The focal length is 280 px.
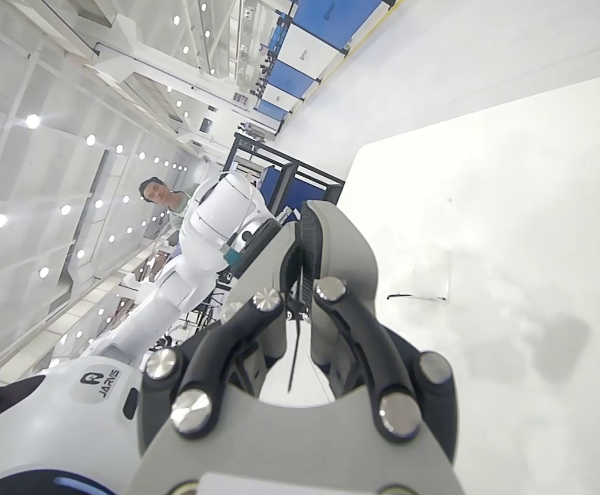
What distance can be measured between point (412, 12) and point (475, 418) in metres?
3.647

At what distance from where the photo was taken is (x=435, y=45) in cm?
208.4

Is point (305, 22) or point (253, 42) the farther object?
point (253, 42)

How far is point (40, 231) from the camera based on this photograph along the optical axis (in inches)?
161.31

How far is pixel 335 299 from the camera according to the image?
0.084 metres

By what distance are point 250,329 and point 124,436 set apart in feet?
1.628

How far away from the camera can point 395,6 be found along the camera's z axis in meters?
3.130

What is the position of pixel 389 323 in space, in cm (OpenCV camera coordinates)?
(17.6, 14.3, 55.2)

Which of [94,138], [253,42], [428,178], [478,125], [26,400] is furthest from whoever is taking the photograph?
[253,42]

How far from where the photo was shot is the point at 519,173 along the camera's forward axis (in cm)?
40.0

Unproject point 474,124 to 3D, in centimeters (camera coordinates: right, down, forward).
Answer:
(32.9, -22.9, 50.7)

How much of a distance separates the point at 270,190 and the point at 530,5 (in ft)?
6.066

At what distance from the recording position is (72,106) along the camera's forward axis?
12.231ft

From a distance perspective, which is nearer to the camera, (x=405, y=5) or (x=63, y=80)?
(x=405, y=5)

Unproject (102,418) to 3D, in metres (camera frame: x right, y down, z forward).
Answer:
(-0.294, 0.257, 0.419)

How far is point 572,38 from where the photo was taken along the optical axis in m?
1.089

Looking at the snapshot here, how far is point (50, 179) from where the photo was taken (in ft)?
12.828

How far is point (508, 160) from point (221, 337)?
0.510 meters

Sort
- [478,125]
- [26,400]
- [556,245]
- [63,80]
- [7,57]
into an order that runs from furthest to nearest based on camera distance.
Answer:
[63,80] > [7,57] > [478,125] > [26,400] > [556,245]

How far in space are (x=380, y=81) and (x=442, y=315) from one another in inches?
121.46

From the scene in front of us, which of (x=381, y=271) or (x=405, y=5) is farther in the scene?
(x=405, y=5)

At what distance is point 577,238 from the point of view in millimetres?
311

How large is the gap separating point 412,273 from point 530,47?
1.583 metres
